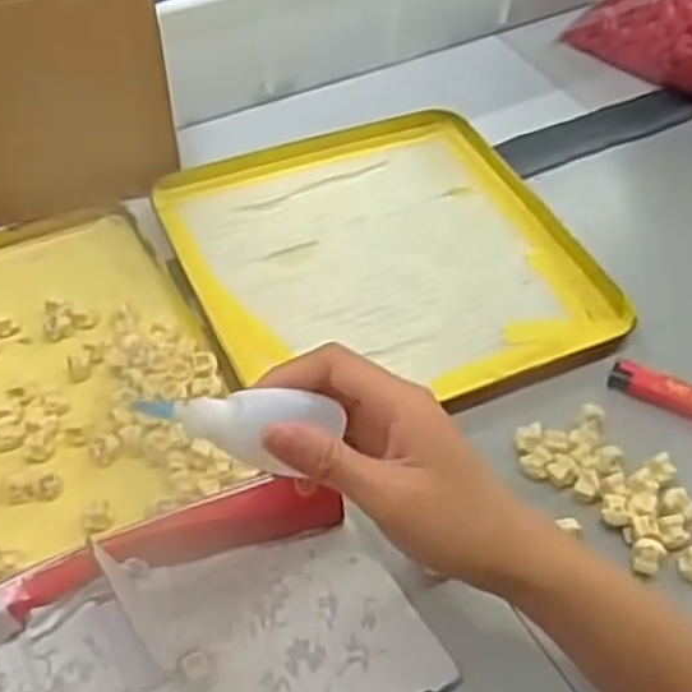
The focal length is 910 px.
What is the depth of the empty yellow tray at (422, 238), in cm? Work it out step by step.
Edge pixels: (181, 271), (605, 271)
Actual size ≈ 27.6 cm
Size in pixels = 605 − 181 = 424 px
Distance = focal length × actual size ÷ size in pixels = 910 × 27.6 ÷ 424 = 59.2 cm
